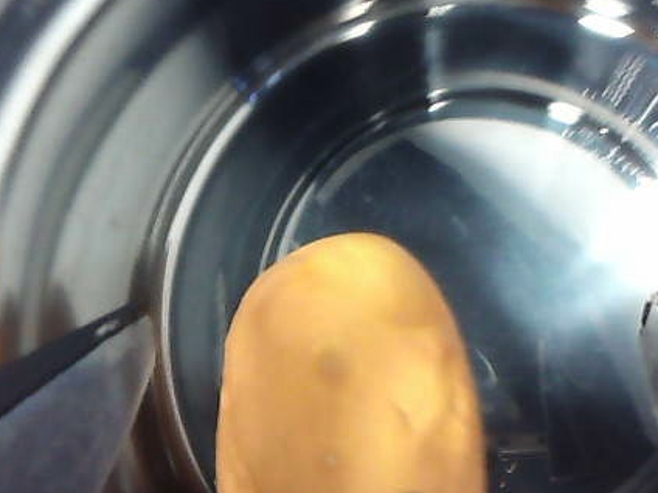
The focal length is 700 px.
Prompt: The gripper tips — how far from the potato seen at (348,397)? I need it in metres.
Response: 0.019

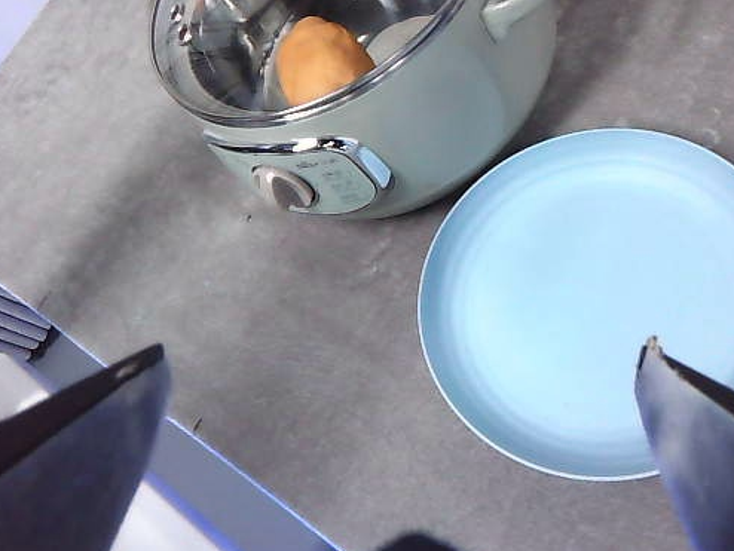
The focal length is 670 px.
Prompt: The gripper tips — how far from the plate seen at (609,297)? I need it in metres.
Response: 0.275

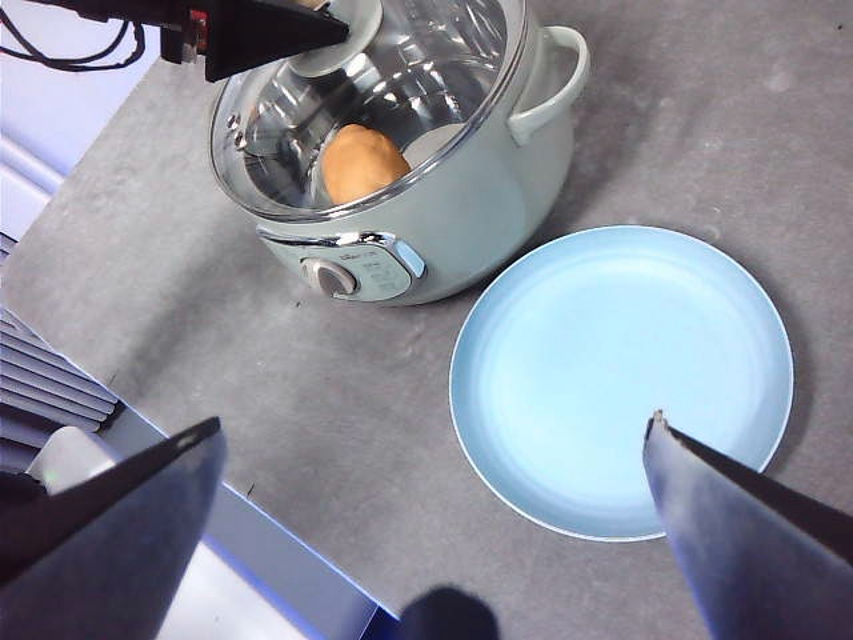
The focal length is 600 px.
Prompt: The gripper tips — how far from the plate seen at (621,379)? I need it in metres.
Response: 0.274

